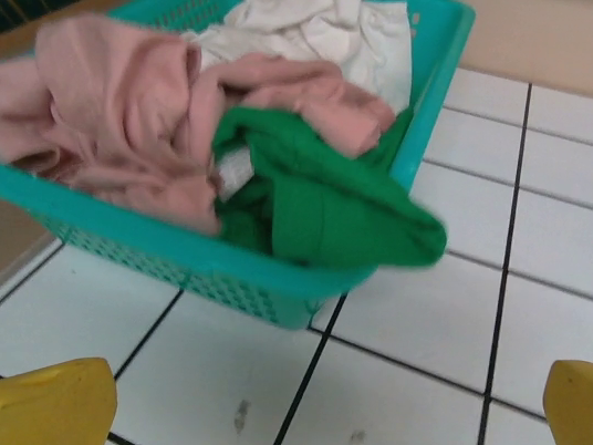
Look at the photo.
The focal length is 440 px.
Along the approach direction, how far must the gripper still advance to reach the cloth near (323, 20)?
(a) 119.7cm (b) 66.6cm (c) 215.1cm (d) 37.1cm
d
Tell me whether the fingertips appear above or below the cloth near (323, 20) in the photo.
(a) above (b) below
b
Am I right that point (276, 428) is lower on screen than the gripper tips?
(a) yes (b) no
a
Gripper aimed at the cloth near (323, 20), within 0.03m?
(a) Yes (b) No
b
